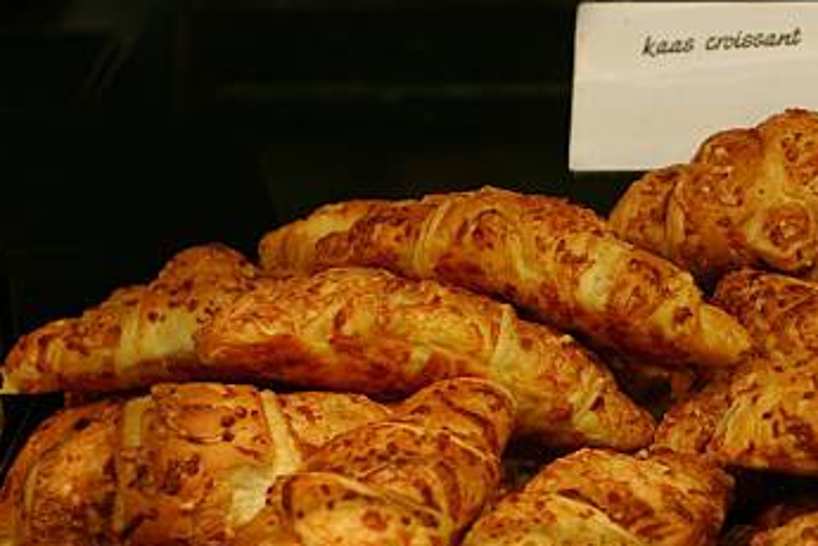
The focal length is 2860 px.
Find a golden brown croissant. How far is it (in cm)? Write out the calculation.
Position in the image: (522, 269)
Endpoints: (276, 231), (745, 335)
Apparent size = √((745 - 276)² + (335 - 231)²) = 480 px
Real size ≈ 15.7 cm
Distance from the camera = focal length × real size / apparent size = 2860 × 15.7 / 480 = 93.5 cm
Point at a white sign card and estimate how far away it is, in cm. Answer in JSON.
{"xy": [703, 74], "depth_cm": 101.5}
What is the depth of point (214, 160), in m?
1.11
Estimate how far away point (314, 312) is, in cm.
91.2
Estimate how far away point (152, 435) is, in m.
0.89
